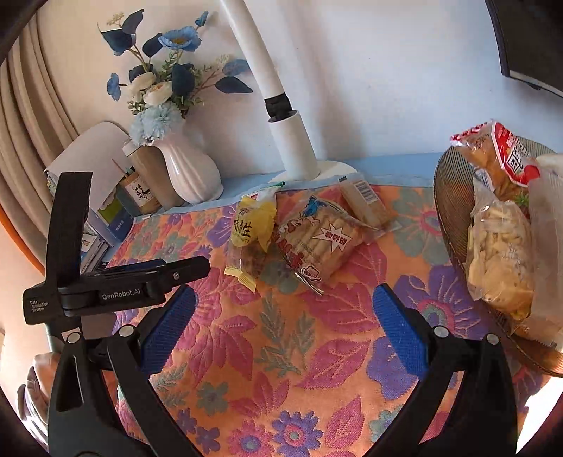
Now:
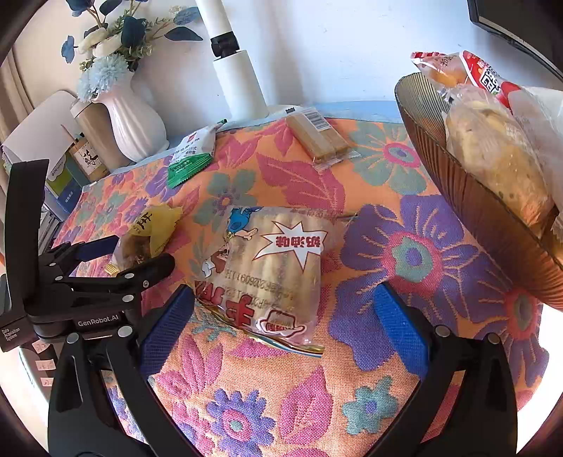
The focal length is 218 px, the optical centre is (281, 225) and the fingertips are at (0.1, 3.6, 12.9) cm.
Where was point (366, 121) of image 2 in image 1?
[407, 186]
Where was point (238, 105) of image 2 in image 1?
[292, 163]
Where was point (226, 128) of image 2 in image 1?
[284, 188]
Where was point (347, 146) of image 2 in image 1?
[390, 218]
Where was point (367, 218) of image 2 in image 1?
[402, 287]
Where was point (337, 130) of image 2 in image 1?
[382, 200]
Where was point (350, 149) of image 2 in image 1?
[393, 222]
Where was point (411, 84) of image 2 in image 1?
[448, 160]
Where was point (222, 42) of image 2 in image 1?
[276, 104]
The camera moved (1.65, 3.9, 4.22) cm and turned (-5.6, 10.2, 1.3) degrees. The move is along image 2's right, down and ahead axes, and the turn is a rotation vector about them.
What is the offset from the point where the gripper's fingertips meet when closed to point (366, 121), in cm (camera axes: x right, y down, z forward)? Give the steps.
Same point in image 1: (407, 186)
Lens distortion: too large to triangulate
Estimated depth ≈ 20.3 cm
Right of the camera ≈ 9.3 cm
Down from the camera ≈ -11.3 cm
From the fingertips = (right, down, depth) - fingertips = (9.3, -11.3, 20.3) - (0.1, 3.6, 12.9) = (9.2, -14.9, 7.4) cm
Between the fingers? no
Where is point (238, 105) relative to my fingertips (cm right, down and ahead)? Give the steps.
Same point in image 1: (292, 163)
Lens distortion: too large to triangulate
Estimated depth ≈ 24.1 cm
Right of the camera ≈ -5.4 cm
Down from the camera ≈ -15.1 cm
From the fingertips = (right, down, depth) - fingertips = (-5.4, -15.1, 24.1) - (0.1, 3.6, 12.9) = (-5.5, -18.7, 11.2) cm
Between the fingers? no
